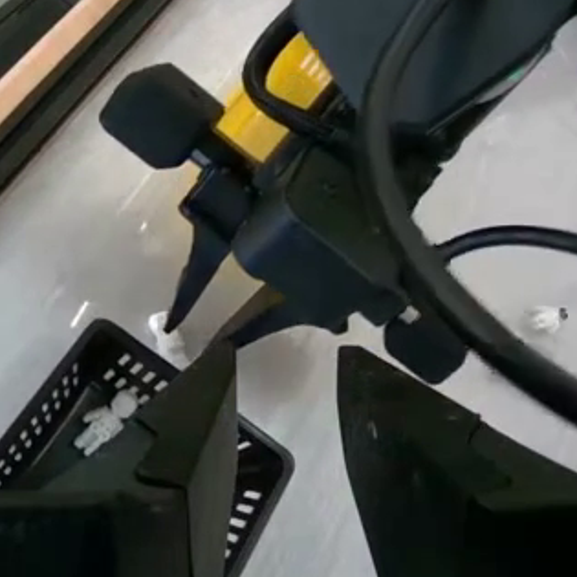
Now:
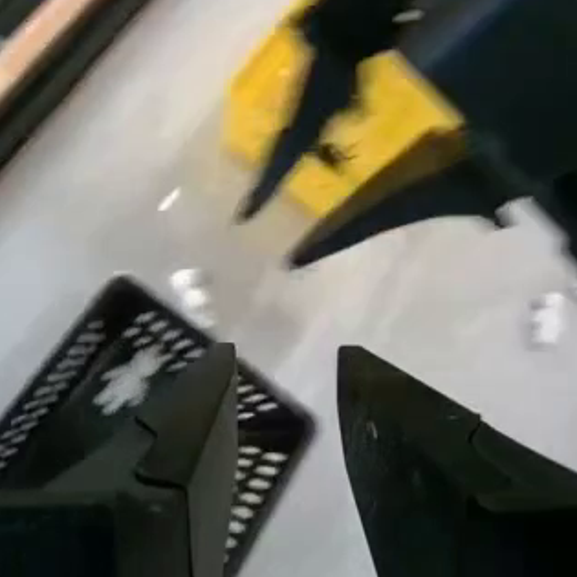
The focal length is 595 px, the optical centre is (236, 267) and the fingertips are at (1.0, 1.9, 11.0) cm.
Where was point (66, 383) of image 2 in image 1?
[43, 427]
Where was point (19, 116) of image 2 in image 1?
out of view
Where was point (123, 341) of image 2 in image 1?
[102, 384]
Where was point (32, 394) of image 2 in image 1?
[17, 437]
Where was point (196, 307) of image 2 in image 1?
[170, 350]
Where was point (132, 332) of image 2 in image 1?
[111, 375]
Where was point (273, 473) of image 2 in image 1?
[251, 511]
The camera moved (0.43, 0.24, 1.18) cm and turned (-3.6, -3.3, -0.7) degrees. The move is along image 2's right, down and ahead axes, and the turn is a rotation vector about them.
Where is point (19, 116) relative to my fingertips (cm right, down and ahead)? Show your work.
Same point in image 1: out of view, so can't triangulate
Estimated depth ~ 30.0 cm
Right of the camera = (x - centre x) * depth / focal length = (19 - 236) * 30.0 / 595 = -10.9 cm
Down from the camera = (y - centre y) * depth / focal length = (116 - 267) * 30.0 / 595 = -7.6 cm
Offset = (right, down, depth) - fingertips = (-10.9, -7.6, 30.0) - (1.0, 1.9, 11.0) = (-11.9, -9.5, 19.0) cm
Between the fingers? no
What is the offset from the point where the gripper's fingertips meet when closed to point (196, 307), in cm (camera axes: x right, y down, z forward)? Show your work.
Same point in image 1: (170, 350)
Lens distortion: small
With the camera's turn undone = (170, 350) rotated by (3.6, 3.3, 0.7) degrees = (204, 311)
Disparity in x = 204 - 196 = 8 px, too small to triangulate
Estimated depth ~ 31.6 cm
Right of the camera = (x - centre x) * depth / focal length = (196 - 236) * 31.6 / 595 = -2.1 cm
Down from the camera = (y - centre y) * depth / focal length = (307 - 267) * 31.6 / 595 = 2.1 cm
Offset = (right, down, depth) - fingertips = (-2.1, 2.1, 31.6) - (1.0, 1.9, 11.0) = (-3.1, 0.2, 20.6) cm
Between the fingers? no
